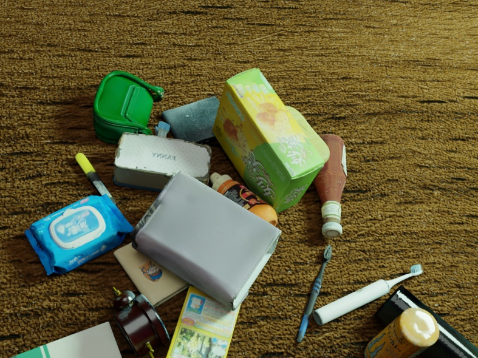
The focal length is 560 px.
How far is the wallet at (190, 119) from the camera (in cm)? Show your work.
Edge pixels: (161, 114), (216, 114)
Physical size across the line of sight: about 10.6 cm
Apparent size = 216 - 161 = 55 px
Depth = focal length * physical size / apparent size = 560 * 10.6 / 55 = 107.9 cm
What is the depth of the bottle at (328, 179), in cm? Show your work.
Edge pixels: (334, 134), (326, 238)
Physical size across the line of sight: about 19.0 cm
Apparent size = sqrt((334 - 326)^2 + (238 - 134)^2) = 104 px
Depth = focal length * physical size / apparent size = 560 * 19.0 / 104 = 102.3 cm
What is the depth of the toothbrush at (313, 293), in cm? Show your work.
Edge pixels: (330, 245), (298, 342)
Physical size across the line of sight: about 17.2 cm
Apparent size = sqrt((330 - 298)^2 + (342 - 245)^2) = 102 px
Depth = focal length * physical size / apparent size = 560 * 17.2 / 102 = 94.4 cm
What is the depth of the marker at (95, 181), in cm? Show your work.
Edge pixels: (80, 152), (114, 203)
Physical size across the line of sight: about 10.9 cm
Apparent size = sqrt((114 - 80)^2 + (203 - 152)^2) = 61 px
Depth = focal length * physical size / apparent size = 560 * 10.9 / 61 = 100.1 cm
